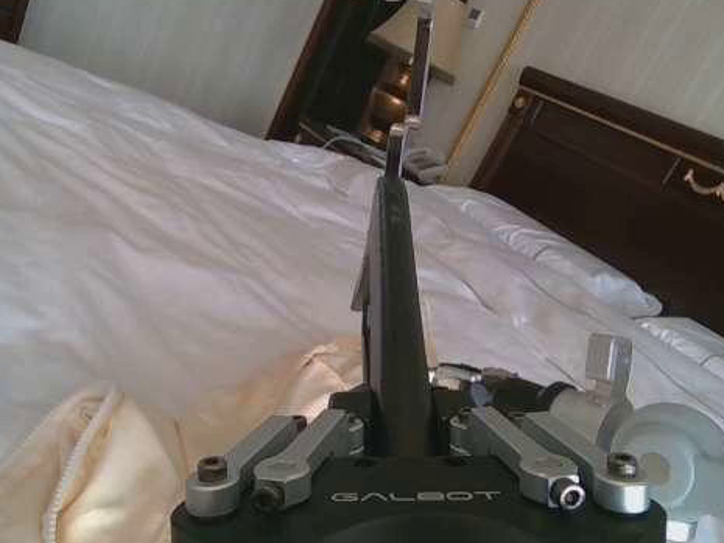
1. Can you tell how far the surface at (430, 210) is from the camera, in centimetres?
154.8
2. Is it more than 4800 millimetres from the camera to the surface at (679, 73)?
nope
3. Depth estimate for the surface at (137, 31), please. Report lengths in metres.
3.305
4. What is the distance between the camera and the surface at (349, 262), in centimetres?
105.6
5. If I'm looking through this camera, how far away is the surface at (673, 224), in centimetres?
200.9
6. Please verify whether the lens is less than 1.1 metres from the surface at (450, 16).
nope
